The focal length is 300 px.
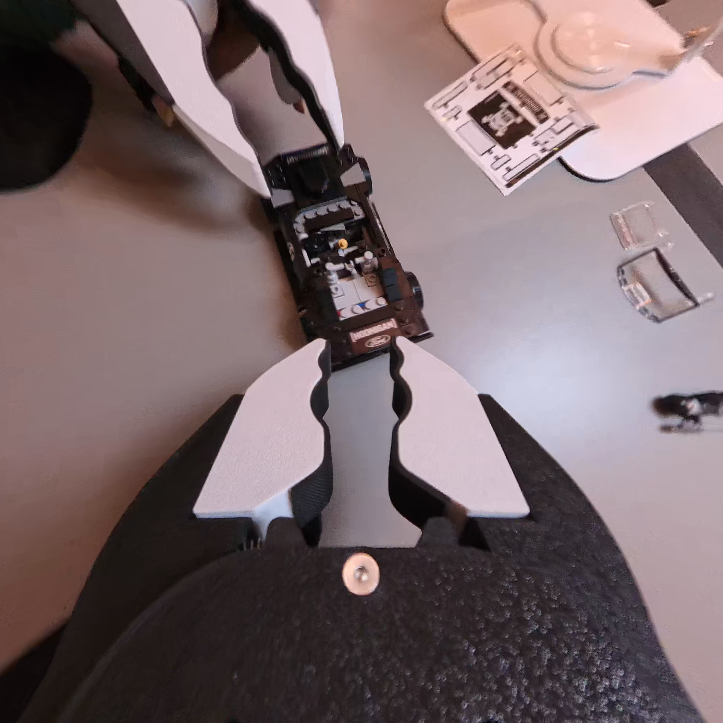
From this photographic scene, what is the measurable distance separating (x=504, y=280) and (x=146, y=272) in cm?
25.7

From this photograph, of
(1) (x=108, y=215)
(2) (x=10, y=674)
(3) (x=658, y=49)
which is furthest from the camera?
(3) (x=658, y=49)

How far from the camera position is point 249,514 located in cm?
6.2

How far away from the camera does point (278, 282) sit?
21.7cm

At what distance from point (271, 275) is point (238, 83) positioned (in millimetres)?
182

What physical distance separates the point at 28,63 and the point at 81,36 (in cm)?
6.5

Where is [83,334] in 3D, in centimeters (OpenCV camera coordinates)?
(-18.9, -1.9, 20.6)

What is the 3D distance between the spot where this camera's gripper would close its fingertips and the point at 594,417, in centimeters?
16.7

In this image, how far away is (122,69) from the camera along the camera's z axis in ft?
0.71

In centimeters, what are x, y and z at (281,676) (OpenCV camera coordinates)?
(-1.1, 4.1, 4.0)

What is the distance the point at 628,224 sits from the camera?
0.752 ft

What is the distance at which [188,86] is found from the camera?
0.15 m

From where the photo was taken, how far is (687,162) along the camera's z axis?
9.59 inches

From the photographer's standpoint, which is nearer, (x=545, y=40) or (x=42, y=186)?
(x=42, y=186)

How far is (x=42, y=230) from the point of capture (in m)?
0.22

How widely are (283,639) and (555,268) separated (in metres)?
0.26

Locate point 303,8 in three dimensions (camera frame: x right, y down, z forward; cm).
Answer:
(-2.9, -17.7, 15.2)

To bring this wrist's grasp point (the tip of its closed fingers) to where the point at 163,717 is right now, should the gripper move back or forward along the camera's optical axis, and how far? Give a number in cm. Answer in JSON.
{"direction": "back", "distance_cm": 10.8}

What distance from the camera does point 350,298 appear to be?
18.9 cm

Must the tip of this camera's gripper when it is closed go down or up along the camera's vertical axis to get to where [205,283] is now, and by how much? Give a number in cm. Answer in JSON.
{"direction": "up", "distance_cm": 4.7}

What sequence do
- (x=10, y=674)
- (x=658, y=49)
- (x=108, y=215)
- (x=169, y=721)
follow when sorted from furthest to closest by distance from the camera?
1. (x=658, y=49)
2. (x=108, y=215)
3. (x=10, y=674)
4. (x=169, y=721)

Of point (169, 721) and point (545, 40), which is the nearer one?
point (169, 721)

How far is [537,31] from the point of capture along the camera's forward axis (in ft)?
0.88

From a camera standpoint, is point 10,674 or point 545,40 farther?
point 545,40

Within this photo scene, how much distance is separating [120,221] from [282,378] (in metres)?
0.23

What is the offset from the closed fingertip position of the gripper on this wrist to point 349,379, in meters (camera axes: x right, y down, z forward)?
(-0.008, 0.020, 0.057)

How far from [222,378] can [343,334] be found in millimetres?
88
